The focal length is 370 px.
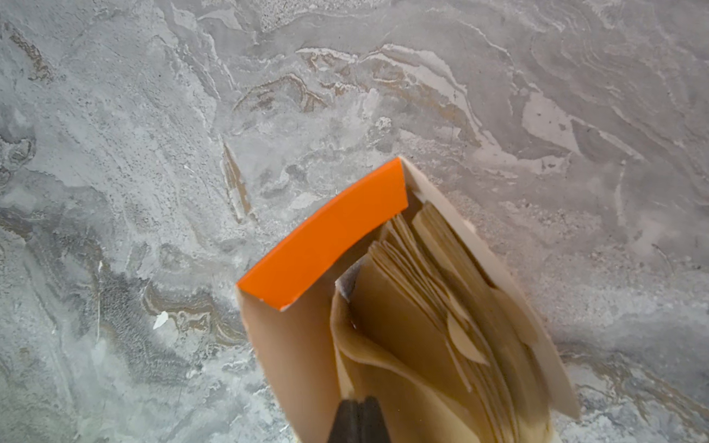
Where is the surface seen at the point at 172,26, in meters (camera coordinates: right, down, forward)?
(-0.134, -0.135, 0.266)

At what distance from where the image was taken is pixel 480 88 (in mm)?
202

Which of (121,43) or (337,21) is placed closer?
(337,21)

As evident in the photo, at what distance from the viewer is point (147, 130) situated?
0.849 feet

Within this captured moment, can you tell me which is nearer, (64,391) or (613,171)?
(613,171)

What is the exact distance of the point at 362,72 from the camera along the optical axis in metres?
0.222

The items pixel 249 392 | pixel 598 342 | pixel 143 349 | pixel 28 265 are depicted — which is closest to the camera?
pixel 598 342

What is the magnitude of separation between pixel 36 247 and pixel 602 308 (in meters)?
0.366

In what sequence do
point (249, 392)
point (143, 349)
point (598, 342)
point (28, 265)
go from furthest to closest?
1. point (28, 265)
2. point (143, 349)
3. point (249, 392)
4. point (598, 342)

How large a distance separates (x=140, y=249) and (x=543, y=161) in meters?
0.254

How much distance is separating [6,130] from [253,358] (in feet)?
0.910

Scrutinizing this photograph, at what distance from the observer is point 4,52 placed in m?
0.310

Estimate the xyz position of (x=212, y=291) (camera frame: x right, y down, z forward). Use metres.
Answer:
(-0.088, 0.040, 0.229)

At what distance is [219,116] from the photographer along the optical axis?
0.244 meters

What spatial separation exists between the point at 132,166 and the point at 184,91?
62 mm

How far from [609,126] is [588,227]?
0.050 meters

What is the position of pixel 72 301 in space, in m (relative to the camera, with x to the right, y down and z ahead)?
(-0.195, 0.051, 0.256)

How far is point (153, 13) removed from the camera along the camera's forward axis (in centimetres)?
27.2

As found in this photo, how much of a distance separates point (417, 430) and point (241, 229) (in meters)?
0.160

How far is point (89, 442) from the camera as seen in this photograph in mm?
238

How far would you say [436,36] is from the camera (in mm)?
213

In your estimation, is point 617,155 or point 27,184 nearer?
point 617,155

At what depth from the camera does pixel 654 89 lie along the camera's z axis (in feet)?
0.591
